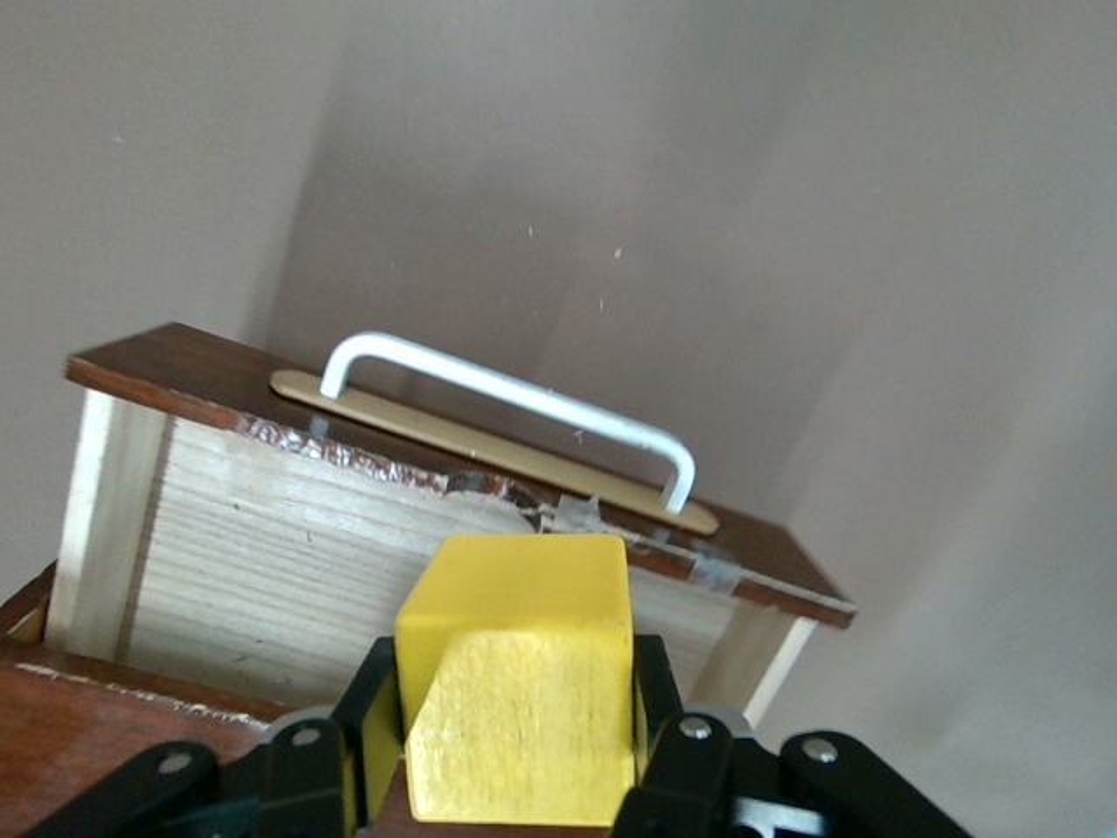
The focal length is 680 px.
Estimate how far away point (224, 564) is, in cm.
33.5
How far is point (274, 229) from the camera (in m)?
0.396
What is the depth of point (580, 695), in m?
0.138
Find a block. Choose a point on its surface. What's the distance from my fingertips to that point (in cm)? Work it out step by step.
Where the fingertips would meet: at (518, 667), depth ≈ 16.4 cm
Block: at (512, 680), depth ≈ 13.8 cm
Ahead = object depth - fingertip depth = 13.8 - 16.4 = -2.6 cm
Right of the fingertips ≈ 0.0 cm
Down from the fingertips ≈ -0.7 cm
Straight-line distance = sqrt(ahead^2 + right^2 + down^2) = sqrt((-2.6)^2 + 0.0^2 + (-0.7)^2) = 2.7 cm
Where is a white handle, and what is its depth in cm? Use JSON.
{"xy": [507, 398], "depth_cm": 28.5}
